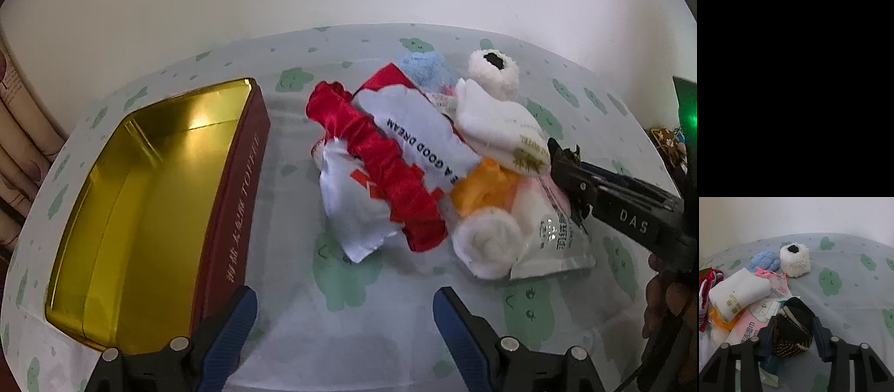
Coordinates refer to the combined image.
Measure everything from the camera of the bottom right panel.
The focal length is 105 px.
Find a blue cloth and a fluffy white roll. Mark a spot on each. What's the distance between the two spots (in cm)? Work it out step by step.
Blue cloth: pixel (763, 260), depth: about 21.8 cm
Fluffy white roll: pixel (795, 262), depth: about 18.7 cm
Difference in the image plane: about 7.3 cm
Depth difference = 21.8 - 18.7 = 3.1 cm
Distance = sqrt(difference in the image plane^2 + depth difference^2) = sqrt(7.3^2 + 3.1^2) = 7.9 cm
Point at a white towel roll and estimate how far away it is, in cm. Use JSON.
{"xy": [739, 291], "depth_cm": 11.8}
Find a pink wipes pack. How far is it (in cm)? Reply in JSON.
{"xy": [751, 326], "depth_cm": 11.8}
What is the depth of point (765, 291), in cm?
13.7
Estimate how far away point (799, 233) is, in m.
0.335
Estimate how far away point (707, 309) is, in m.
0.117
